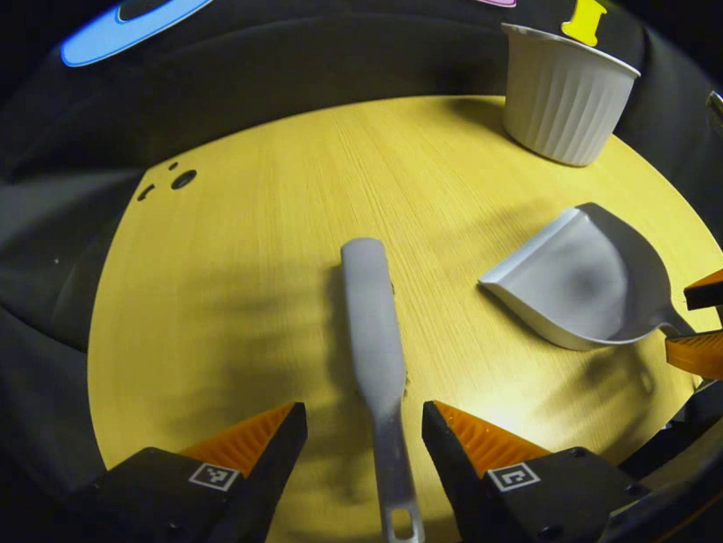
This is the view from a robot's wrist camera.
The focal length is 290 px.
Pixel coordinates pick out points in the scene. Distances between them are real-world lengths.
The point at 457,326 and the point at 438,445: distance?
Answer:
13.3 centimetres.
How far back from the lens is the point at 140,219?
Answer:
36.2 centimetres.
Where along the depth axis is the point at 427,96, counting from the camera?
Answer:
42.4 centimetres.
what is distance of the point at 520,391 to the camera
Answer:
18.3 centimetres.
